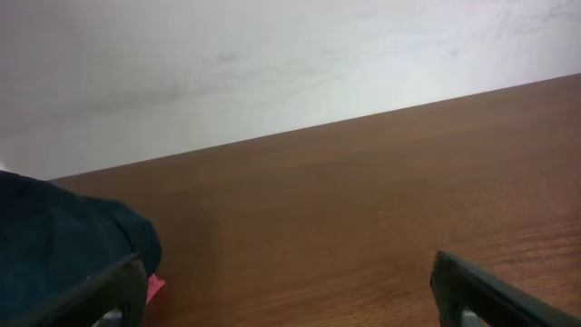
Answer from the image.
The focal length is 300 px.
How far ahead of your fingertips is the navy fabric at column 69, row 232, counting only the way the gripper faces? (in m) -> The navy fabric at column 69, row 232: 0.111 metres.
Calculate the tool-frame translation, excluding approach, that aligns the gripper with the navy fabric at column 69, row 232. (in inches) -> Move the gripper 6.9 inches left and 3.1 inches down.
